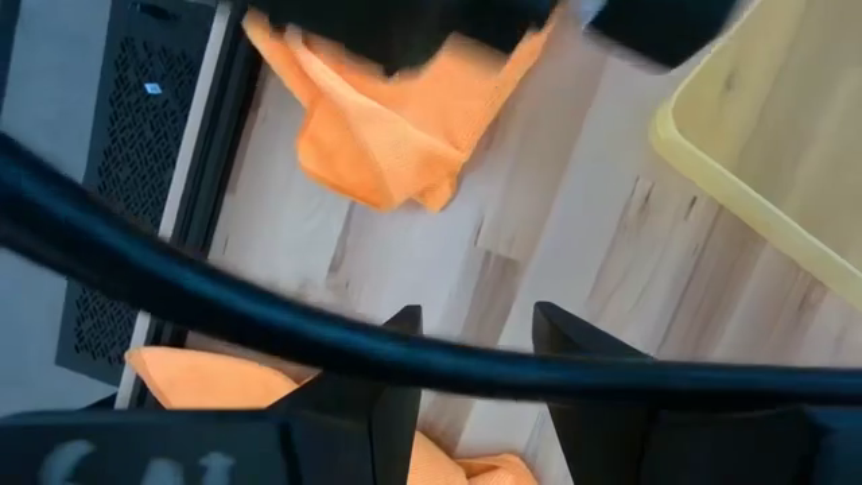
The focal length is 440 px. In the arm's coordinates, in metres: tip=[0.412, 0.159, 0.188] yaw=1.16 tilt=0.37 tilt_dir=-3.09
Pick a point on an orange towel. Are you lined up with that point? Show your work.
Orange towel: pixel (391, 132)
Where the gripper would land: (475, 323)
Offset right in the image ≈ -0.061 m
Offset up in the image ≈ 0.083 m
Image right, in the arm's axes = (cos(yaw), sin(yaw)) = (cos(1.16), sin(1.16)) = (0.399, 0.917)
Image up, in the arm's axes = (-sin(yaw), cos(yaw)) = (-0.917, 0.399)
Move = offset right * image right + offset up * image up = -0.061 * (0.399, 0.917) + 0.083 * (-0.917, 0.399) = (-0.100, -0.023) m
Goal = tip + move = (0.412, 0.159) + (-0.100, -0.023) = (0.312, 0.136) m
Length of the move = sqrt((-0.100)^2 + (-0.023)^2) = 0.103 m
Lined up (within 0.02 m)? 0.103 >= 0.02, so no
